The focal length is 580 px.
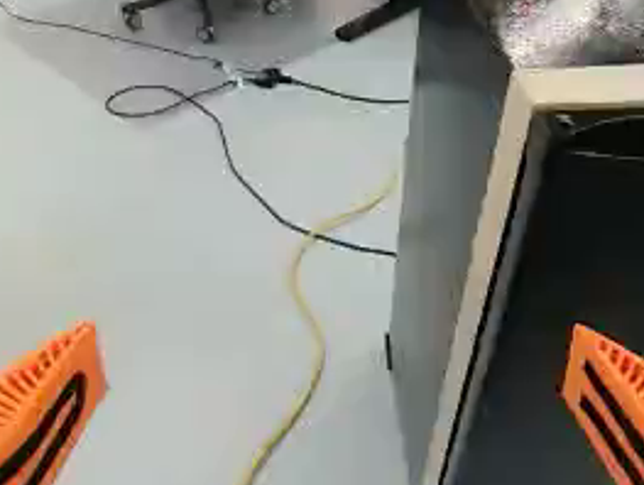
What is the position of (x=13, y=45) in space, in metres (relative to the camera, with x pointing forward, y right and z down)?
(2.326, -1.233, -0.787)

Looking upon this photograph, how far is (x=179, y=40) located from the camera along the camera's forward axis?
2361 millimetres

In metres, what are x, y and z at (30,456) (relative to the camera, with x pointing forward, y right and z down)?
(0.143, -0.069, 0.051)

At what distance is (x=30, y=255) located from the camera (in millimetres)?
1429

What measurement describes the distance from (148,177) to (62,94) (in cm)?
63.3

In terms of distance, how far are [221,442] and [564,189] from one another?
2.808 ft

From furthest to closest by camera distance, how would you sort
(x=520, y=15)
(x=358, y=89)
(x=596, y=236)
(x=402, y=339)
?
(x=358, y=89), (x=402, y=339), (x=520, y=15), (x=596, y=236)

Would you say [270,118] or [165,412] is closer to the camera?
[165,412]

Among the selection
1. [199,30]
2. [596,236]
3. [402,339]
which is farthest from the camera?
[199,30]

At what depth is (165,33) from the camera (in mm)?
2415

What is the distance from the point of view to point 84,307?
4.298 ft

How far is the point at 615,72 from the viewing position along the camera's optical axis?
0.413 metres

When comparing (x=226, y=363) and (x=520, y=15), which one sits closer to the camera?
(x=520, y=15)

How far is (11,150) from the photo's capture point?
5.824 ft

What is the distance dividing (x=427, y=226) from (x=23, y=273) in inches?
41.55

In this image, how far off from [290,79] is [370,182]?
67.4 cm

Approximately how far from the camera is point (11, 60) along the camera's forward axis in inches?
87.69

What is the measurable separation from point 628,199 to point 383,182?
49.32 inches

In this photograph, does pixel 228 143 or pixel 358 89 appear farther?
pixel 358 89

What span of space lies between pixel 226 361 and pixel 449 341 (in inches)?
25.31

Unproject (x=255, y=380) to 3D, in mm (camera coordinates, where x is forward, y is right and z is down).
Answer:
(1163, -130, 272)

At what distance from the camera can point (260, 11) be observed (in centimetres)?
261.1

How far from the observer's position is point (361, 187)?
1628 mm
